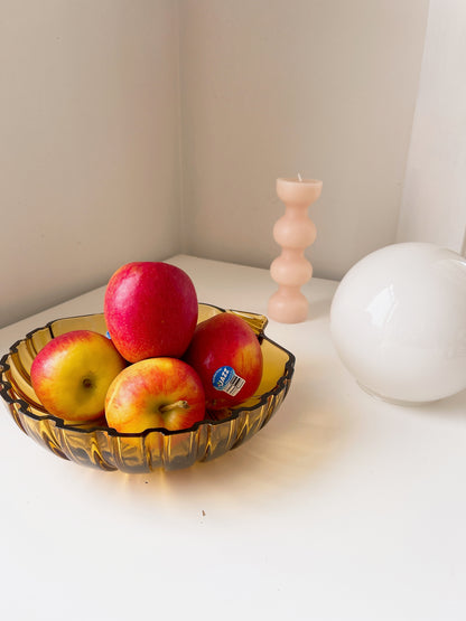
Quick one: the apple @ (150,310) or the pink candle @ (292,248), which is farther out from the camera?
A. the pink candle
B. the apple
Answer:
A. the pink candle
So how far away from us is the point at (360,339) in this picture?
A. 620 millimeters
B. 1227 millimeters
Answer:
A. 620 millimeters
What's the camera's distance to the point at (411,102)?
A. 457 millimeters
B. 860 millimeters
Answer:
B. 860 millimeters
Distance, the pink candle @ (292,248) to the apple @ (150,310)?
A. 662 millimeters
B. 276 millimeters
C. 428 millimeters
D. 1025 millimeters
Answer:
B. 276 millimeters
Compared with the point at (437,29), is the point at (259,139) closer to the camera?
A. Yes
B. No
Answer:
B. No
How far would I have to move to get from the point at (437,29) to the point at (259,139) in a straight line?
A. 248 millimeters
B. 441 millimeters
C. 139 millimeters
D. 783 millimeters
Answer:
A. 248 millimeters
